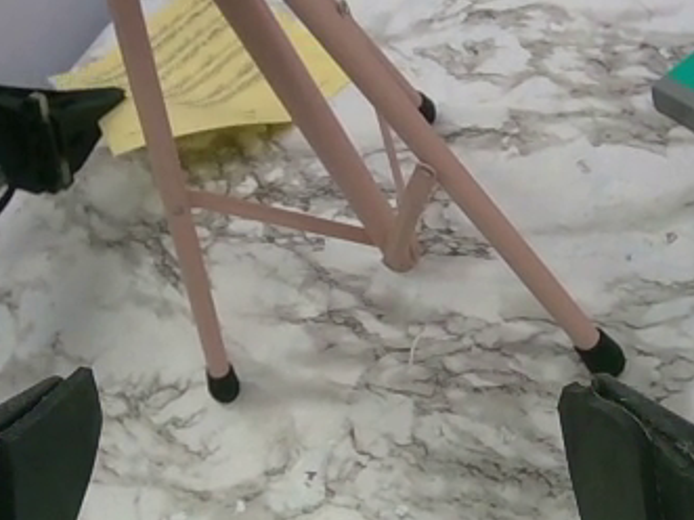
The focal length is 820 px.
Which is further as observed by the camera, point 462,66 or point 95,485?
point 462,66

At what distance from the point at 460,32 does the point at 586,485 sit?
0.550m

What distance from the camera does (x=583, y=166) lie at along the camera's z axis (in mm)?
514

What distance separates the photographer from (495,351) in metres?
0.464

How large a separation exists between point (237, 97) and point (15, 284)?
0.801 ft

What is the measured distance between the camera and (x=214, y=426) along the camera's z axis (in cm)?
51.8

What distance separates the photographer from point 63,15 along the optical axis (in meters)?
0.903

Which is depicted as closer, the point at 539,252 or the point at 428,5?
the point at 539,252

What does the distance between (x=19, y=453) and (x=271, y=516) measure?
365 mm

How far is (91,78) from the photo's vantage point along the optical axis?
0.840m

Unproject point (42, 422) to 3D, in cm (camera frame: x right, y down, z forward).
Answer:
(-4.7, 2.5, 12.7)

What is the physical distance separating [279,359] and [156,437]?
0.096m

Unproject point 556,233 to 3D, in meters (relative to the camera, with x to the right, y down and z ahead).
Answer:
(0.126, -0.016, 0.493)

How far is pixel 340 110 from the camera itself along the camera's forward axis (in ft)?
2.118

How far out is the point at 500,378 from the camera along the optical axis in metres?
0.453

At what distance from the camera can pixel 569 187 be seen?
0.509 metres

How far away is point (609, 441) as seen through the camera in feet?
0.399

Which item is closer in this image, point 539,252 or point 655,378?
point 655,378

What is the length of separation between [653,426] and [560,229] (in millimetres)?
396

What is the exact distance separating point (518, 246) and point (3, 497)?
300 mm

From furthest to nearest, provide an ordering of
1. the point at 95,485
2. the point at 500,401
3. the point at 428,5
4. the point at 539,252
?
the point at 428,5 → the point at 95,485 → the point at 539,252 → the point at 500,401

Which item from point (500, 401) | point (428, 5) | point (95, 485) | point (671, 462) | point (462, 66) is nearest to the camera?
point (671, 462)

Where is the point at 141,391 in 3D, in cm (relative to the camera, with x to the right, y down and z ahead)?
(-14.0, 9.0, 56.1)
